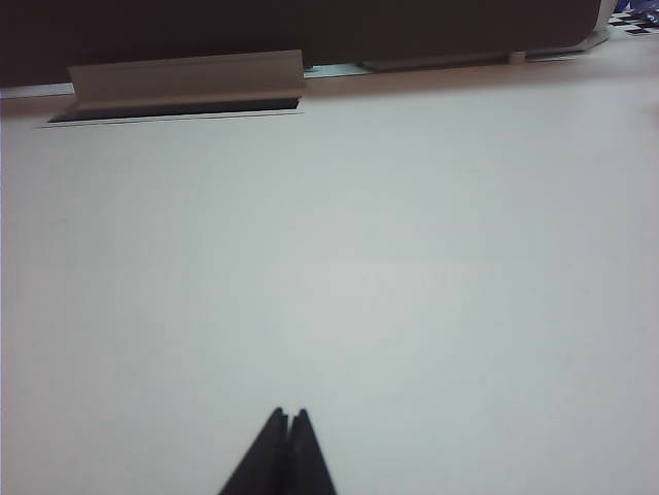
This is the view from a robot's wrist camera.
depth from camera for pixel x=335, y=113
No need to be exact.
around 25 inches
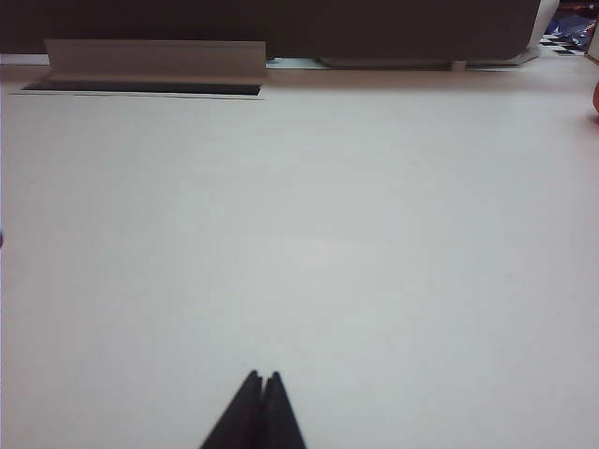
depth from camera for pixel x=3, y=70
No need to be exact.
around 31 inches
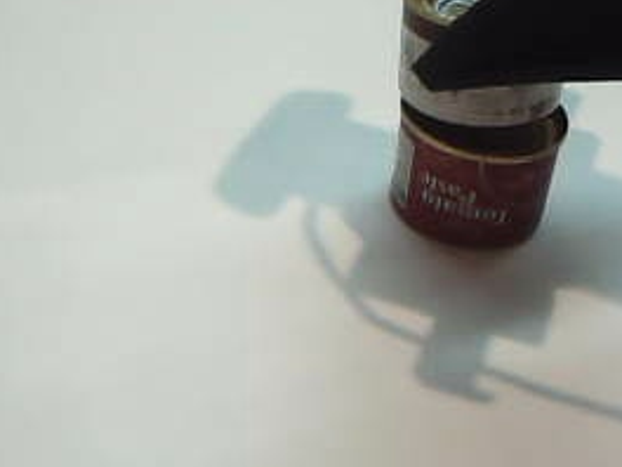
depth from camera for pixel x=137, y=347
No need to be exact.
around 12 inches
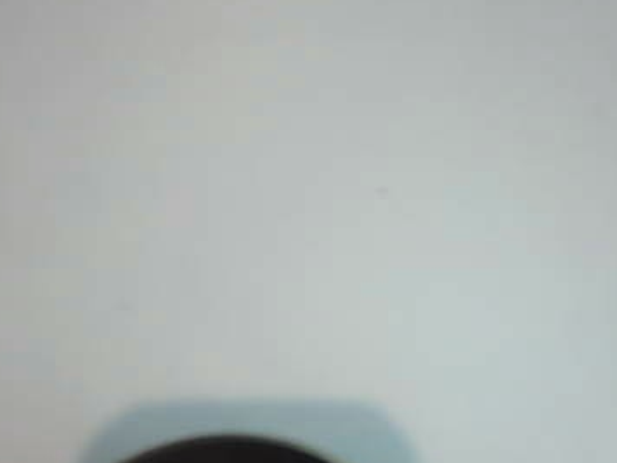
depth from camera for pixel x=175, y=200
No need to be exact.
around 10 inches
